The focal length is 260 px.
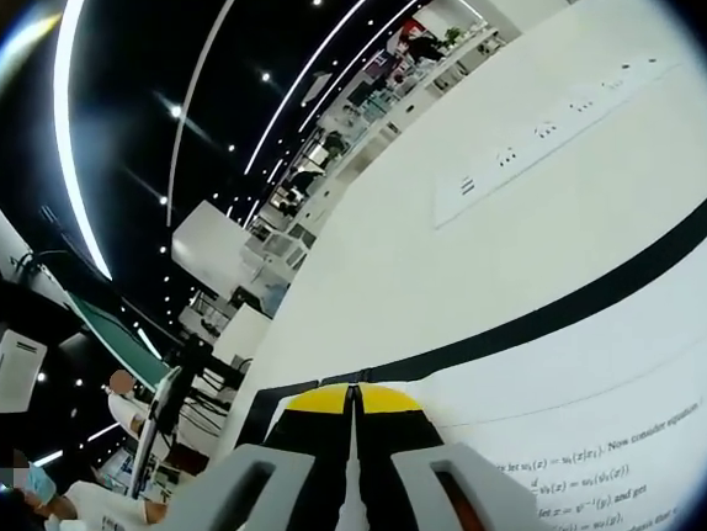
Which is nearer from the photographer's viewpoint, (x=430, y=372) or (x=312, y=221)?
(x=430, y=372)

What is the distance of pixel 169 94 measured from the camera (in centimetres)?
182.1

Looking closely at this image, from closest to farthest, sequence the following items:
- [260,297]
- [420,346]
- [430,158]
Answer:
[420,346] → [430,158] → [260,297]

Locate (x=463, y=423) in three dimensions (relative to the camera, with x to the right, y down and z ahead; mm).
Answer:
(38, 53, 71)

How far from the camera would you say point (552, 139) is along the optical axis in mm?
123

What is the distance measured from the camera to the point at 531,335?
3.03 inches

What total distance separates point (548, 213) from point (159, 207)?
4.48 meters

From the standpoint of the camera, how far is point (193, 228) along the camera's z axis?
13.063ft

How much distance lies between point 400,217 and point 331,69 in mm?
6174

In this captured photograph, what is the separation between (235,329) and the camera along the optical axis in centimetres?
176.0

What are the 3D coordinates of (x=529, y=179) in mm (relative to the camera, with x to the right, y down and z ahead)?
(109, -54, 128)

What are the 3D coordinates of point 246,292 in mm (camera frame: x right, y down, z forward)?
(-1745, 438, 3998)

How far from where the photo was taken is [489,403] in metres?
0.07

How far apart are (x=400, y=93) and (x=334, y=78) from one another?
240.9 cm

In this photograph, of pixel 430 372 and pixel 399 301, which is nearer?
pixel 430 372

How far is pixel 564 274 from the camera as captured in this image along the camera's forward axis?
0.08m

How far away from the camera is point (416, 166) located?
344mm

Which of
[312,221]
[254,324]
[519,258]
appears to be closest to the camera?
[519,258]

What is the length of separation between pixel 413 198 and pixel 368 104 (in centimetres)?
545.4

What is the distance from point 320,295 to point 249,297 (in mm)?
4046

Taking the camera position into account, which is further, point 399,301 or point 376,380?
point 399,301

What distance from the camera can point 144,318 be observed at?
0.43 meters

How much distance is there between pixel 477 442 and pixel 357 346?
125 millimetres
